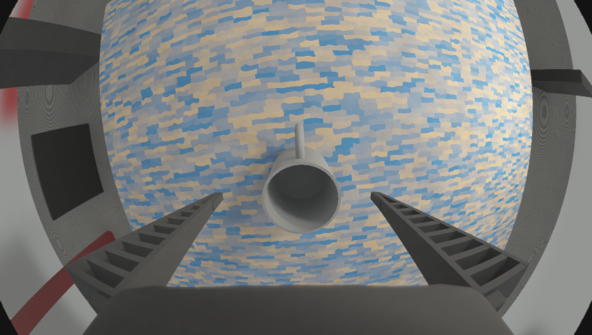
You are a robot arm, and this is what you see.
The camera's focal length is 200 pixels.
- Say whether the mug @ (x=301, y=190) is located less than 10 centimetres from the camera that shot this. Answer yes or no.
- No
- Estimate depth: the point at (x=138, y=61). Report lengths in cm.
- It's about 25.3 centimetres away.
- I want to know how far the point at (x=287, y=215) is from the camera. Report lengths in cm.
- Around 25.5 centimetres.
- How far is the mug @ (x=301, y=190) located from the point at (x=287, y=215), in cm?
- My estimate is 6.3 centimetres.
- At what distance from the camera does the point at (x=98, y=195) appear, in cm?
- 106.7 centimetres from the camera.
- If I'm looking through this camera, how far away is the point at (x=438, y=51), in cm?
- Close to 24.6 centimetres.
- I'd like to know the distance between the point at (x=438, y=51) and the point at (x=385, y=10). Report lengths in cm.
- Best guess: 11.4 centimetres.
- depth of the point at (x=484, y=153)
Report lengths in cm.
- 29.3 centimetres or so.
